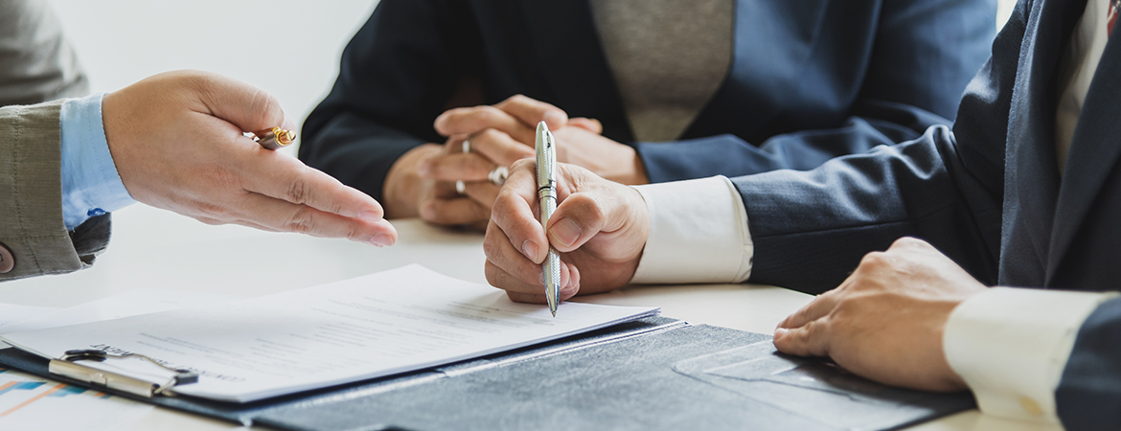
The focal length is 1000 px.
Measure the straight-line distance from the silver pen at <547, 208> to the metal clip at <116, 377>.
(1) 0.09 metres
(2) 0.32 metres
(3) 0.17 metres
2
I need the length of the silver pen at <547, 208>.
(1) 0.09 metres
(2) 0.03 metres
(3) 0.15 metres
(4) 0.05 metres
3
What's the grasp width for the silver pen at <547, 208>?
0.01 metres
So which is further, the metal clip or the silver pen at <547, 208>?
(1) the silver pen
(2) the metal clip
1
